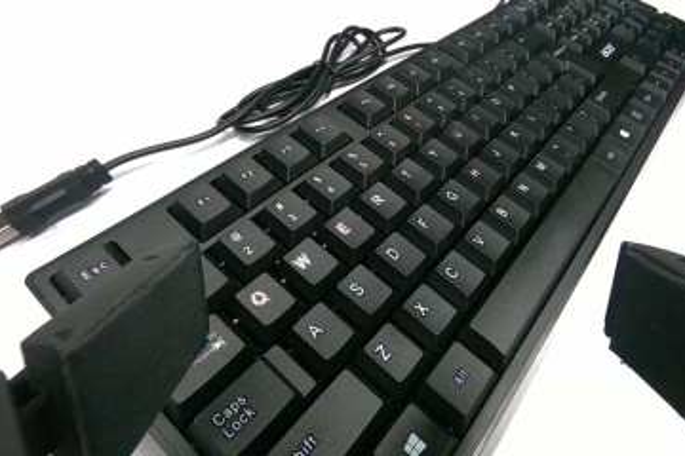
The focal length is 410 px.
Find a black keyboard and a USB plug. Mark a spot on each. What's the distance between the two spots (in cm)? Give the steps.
Black keyboard: at (398, 228), depth ≈ 15.1 cm
USB plug: at (29, 213), depth ≈ 14.1 cm
Difference in the image plane ≈ 12.7 cm
Depth difference = 15.1 - 14.1 = 1.0 cm
Straight-line distance = √(difference in the image plane² + depth difference²) = √(12.7² + 1.0²) = 12.7 cm
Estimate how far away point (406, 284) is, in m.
0.14
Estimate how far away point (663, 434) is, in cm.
13.6
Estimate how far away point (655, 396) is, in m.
0.14
